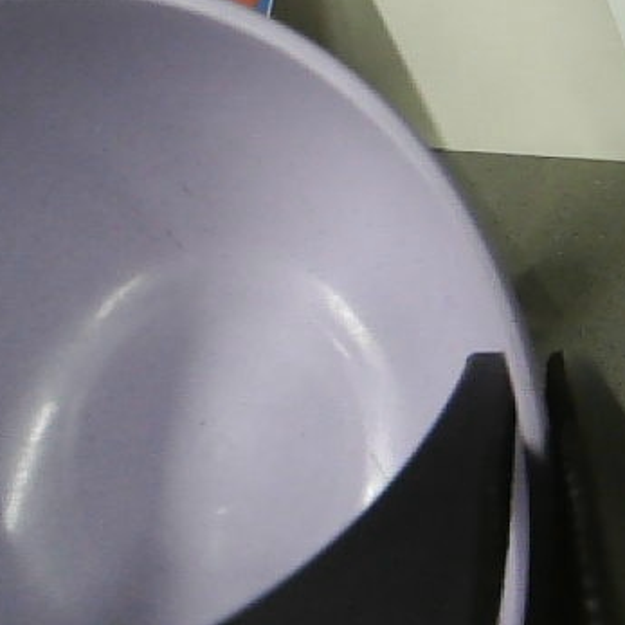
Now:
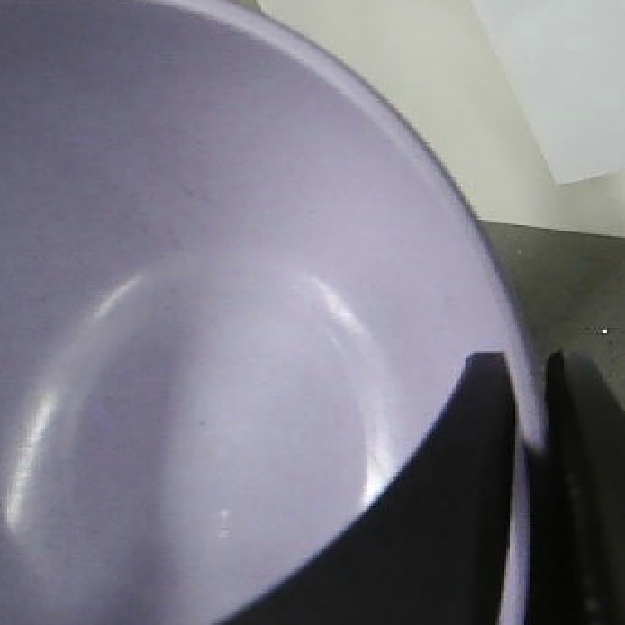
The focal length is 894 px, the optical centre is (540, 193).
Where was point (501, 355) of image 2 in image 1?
on the gripper
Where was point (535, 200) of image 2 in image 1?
[613, 134]
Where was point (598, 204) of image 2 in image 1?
out of view
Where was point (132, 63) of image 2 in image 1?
moved
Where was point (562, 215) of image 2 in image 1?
out of view
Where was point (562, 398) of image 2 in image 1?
on the gripper
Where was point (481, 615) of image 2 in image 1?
on the gripper
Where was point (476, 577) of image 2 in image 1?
on the gripper
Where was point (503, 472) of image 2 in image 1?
on the gripper
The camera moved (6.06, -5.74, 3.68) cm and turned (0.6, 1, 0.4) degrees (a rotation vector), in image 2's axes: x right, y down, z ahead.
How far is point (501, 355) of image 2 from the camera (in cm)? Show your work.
Same point in image 1: it moves with the camera, so can't triangulate
Estimated depth ≈ 11.5 cm
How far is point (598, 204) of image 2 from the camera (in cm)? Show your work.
Same point in image 1: out of view, so can't triangulate
Estimated depth ≈ 80.3 cm
